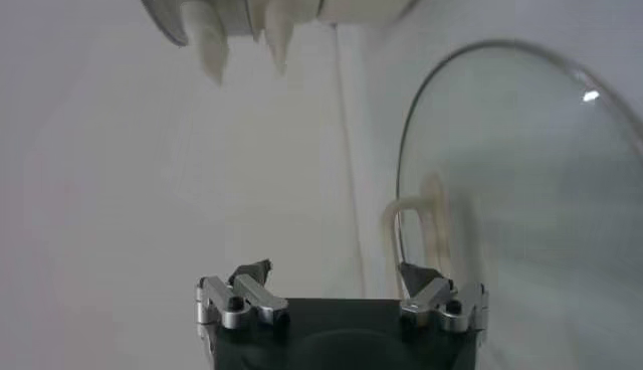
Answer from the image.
Work out how far pixel <153, 77> is from the camera's viewpoint. (in metres) Just the number. Answer: 0.59
Work out how far pixel <449, 250> is from the camera's viewpoint. (in metres) Just the number. Answer: 0.30
Work out how far the cover seen at <532, 202> is from the camera's viewpoint. (in metres) Just the number. Answer: 0.20
